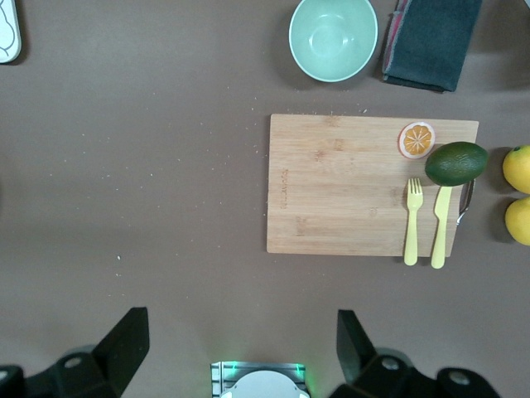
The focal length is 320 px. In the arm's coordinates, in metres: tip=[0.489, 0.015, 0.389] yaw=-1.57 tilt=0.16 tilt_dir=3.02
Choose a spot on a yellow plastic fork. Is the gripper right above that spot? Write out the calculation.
Yellow plastic fork: pixel (415, 194)
Going straight down, the gripper lands at: (262, 173)
Offset right in the picture ≈ 0.249 m
Offset up in the picture ≈ -0.030 m
Picture right, in the arm's axes = (cos(yaw), sin(yaw)) = (cos(-1.57), sin(-1.57)) = (0.001, -1.000)
Picture up, in the arm's axes = (-sin(yaw), cos(yaw)) = (1.000, 0.001)
Move = offset right × picture right + offset up × picture up = 0.249 × (0.001, -1.000) + (-0.030) × (1.000, 0.001) = (-0.030, -0.249) m
Goal = tip + move = (0.489, 0.015) + (-0.030, -0.249) = (0.459, -0.234) m
Length of the move = √((-0.030)² + (-0.249)²) = 0.251 m
Lined up (within 0.02 m)? 0.251 ≥ 0.02, so no
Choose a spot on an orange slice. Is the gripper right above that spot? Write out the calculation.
Orange slice: pixel (416, 137)
Going straight down, the gripper lands at: (262, 173)
Offset right in the picture ≈ 0.244 m
Offset up in the picture ≈ 0.061 m
Picture right, in the arm's axes = (cos(yaw), sin(yaw)) = (cos(-1.57), sin(-1.57)) = (0.001, -1.000)
Picture up, in the arm's axes = (-sin(yaw), cos(yaw)) = (1.000, 0.001)
Move = offset right × picture right + offset up × picture up = 0.244 × (0.001, -1.000) + 0.061 × (1.000, 0.001) = (0.061, -0.244) m
Goal = tip + move = (0.489, 0.015) + (0.061, -0.244) = (0.550, -0.229) m
Length of the move = √(0.061² + (-0.244)²) = 0.252 m
Lined up (within 0.02 m)? 0.252 ≥ 0.02, so no
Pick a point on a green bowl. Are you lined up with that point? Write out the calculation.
Green bowl: pixel (332, 32)
Going straight down, the gripper lands at: (262, 173)
Offset right in the picture ≈ 0.105 m
Offset up in the picture ≈ 0.212 m
Picture right, in the arm's axes = (cos(yaw), sin(yaw)) = (cos(-1.57), sin(-1.57)) = (0.001, -1.000)
Picture up, in the arm's axes = (-sin(yaw), cos(yaw)) = (1.000, 0.001)
Move = offset right × picture right + offset up × picture up = 0.105 × (0.001, -1.000) + 0.212 × (1.000, 0.001) = (0.212, -0.105) m
Goal = tip + move = (0.489, 0.015) + (0.212, -0.105) = (0.701, -0.090) m
Length of the move = √(0.212² + (-0.105)²) = 0.237 m
Lined up (within 0.02 m)? 0.237 ≥ 0.02, so no
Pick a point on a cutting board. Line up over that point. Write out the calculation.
Cutting board: pixel (339, 172)
Going straight down, the gripper lands at: (262, 173)
Offset right in the picture ≈ 0.126 m
Offset up in the picture ≈ 0.005 m
Picture right, in the arm's axes = (cos(yaw), sin(yaw)) = (cos(-1.57), sin(-1.57)) = (0.001, -1.000)
Picture up, in the arm's axes = (-sin(yaw), cos(yaw)) = (1.000, 0.001)
Move = offset right × picture right + offset up × picture up = 0.126 × (0.001, -1.000) + 0.005 × (1.000, 0.001) = (0.005, -0.126) m
Goal = tip + move = (0.489, 0.015) + (0.005, -0.126) = (0.494, -0.111) m
Length of the move = √(0.005² + (-0.126)²) = 0.126 m
Lined up to begin with (within 0.02 m)? 0.126 ≥ 0.02, so no
